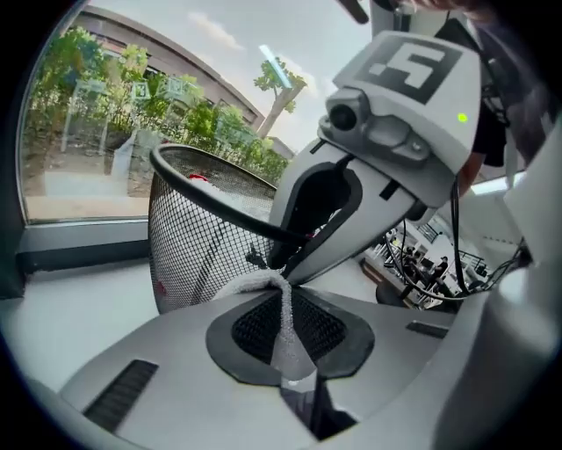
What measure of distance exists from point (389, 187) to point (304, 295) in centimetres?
9.2

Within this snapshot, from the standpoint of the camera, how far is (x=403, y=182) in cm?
6.8

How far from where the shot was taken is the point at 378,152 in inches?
2.98

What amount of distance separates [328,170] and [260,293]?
108 millimetres

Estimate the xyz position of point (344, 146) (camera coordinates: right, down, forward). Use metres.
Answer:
(0.051, -0.064, 0.095)

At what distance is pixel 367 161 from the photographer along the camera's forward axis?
3.31 inches

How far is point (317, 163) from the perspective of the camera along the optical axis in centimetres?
10.9

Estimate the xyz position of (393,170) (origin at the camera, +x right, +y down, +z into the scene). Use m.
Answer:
(0.076, -0.037, 0.072)

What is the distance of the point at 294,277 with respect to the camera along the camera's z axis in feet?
0.32

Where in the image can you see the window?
(80, 133)

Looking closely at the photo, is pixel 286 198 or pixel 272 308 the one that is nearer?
pixel 272 308

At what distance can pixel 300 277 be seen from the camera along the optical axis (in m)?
0.10

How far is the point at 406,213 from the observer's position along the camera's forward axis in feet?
0.22

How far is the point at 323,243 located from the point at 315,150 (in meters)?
0.08

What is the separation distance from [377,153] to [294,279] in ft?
0.37

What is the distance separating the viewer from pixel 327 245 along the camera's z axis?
93mm

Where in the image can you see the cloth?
(256, 284)
